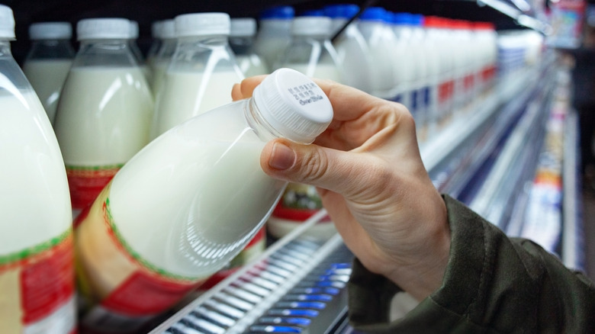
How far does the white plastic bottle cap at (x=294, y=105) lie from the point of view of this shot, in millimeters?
379
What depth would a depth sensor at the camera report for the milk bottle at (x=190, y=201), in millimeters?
404
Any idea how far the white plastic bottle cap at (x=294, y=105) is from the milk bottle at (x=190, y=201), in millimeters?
80
